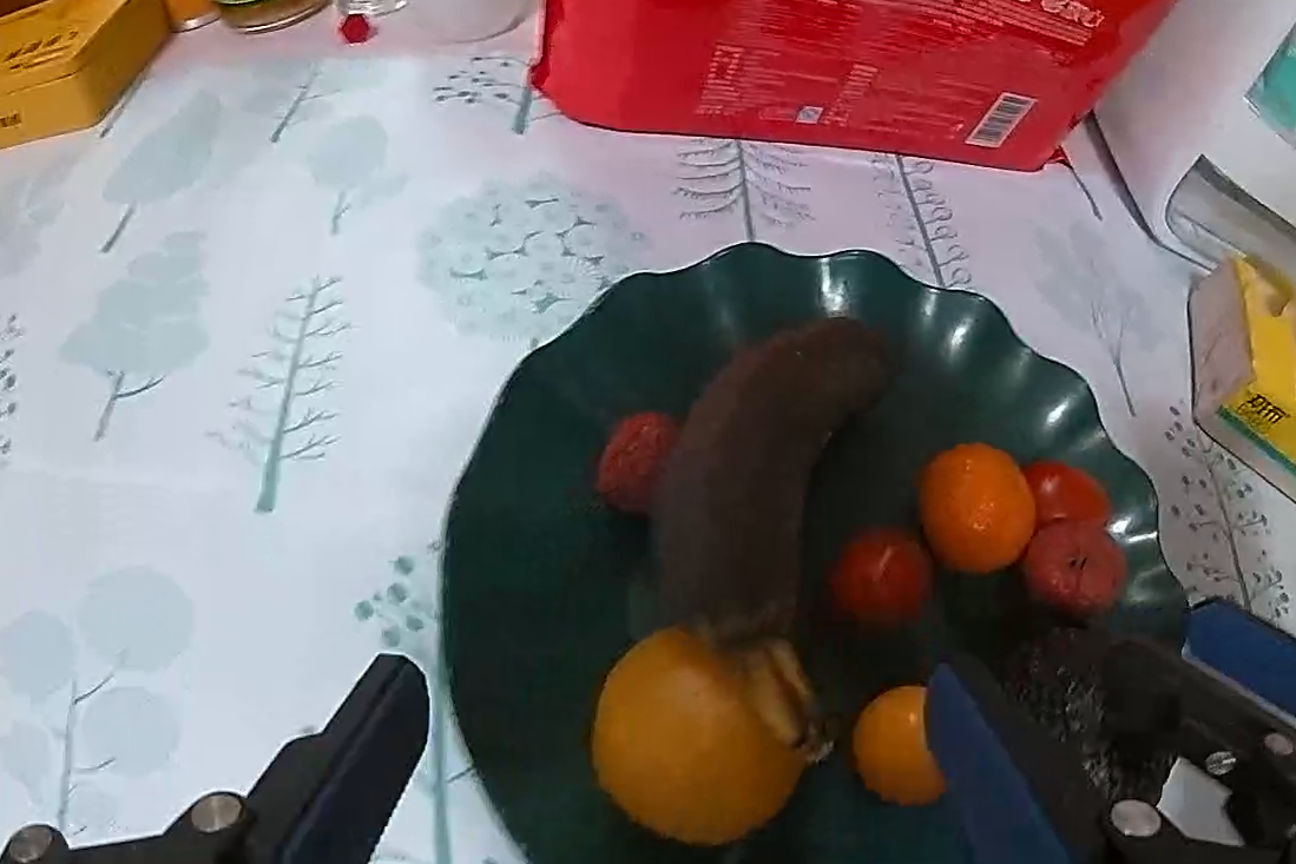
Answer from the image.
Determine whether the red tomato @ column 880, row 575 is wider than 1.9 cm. Yes.
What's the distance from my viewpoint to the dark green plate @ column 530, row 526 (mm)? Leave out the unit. 196
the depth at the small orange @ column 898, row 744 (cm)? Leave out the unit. 16.7
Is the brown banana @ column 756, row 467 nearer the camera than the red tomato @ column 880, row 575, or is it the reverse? brown banana
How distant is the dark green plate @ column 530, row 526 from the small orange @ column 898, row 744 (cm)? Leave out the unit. 11.3
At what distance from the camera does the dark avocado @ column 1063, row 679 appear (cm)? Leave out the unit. 16.1
